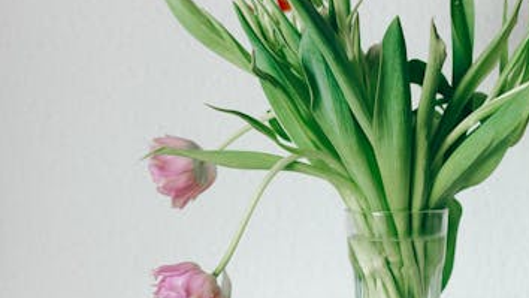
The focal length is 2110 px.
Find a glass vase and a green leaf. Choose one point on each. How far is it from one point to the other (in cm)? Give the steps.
Glass vase: pixel (398, 286), depth ≈ 192.2 cm
Green leaf: pixel (393, 119), depth ≈ 189.8 cm
Gap across the image ≈ 15.2 cm
Depth gap = 192.2 - 189.8 = 2.4 cm
Straight-line distance = √(gap across the image² + depth gap²) = √(15.2² + 2.4²) = 15.4 cm
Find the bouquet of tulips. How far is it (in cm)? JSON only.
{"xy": [384, 87], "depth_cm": 189.7}
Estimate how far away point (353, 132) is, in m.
1.904
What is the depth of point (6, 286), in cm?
224.3
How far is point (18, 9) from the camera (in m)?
2.236
